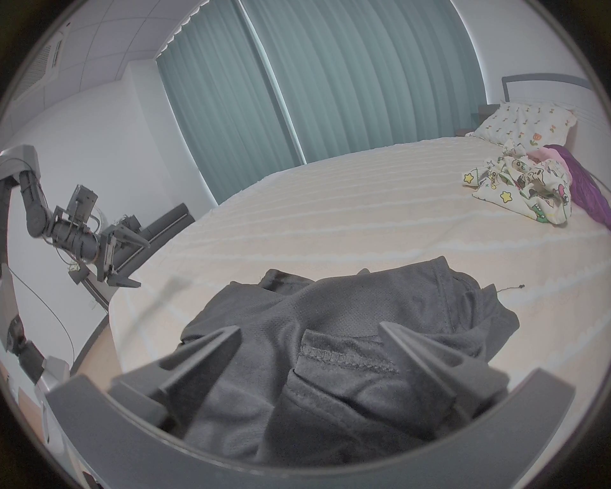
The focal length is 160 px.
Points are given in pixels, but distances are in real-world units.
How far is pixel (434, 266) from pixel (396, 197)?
0.237 m
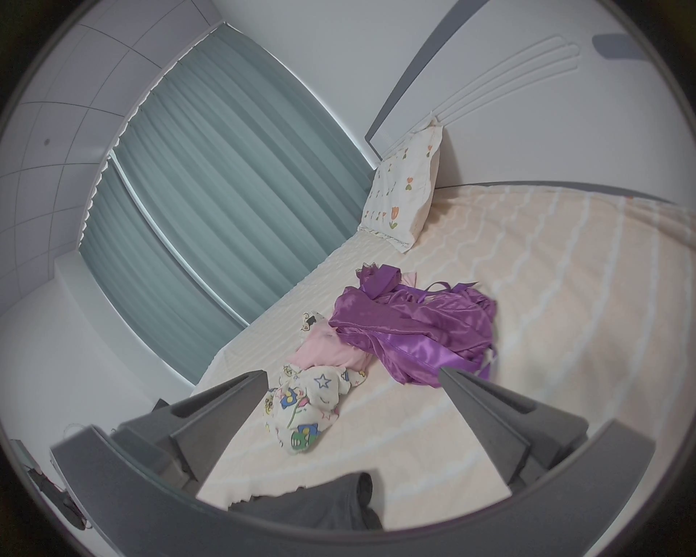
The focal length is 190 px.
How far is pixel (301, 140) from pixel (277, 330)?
1.352 m
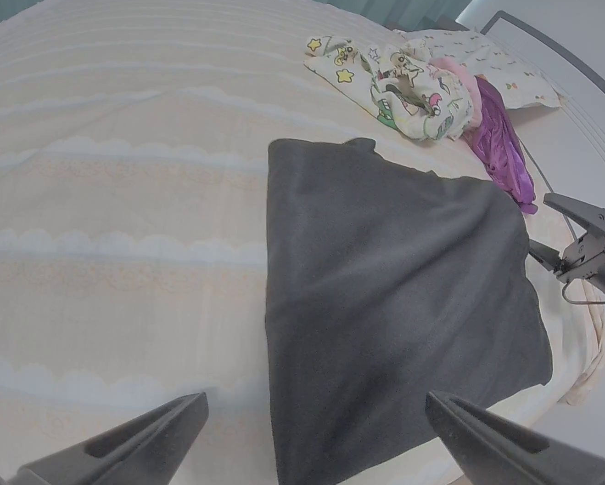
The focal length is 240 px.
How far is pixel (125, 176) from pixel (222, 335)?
0.123 m
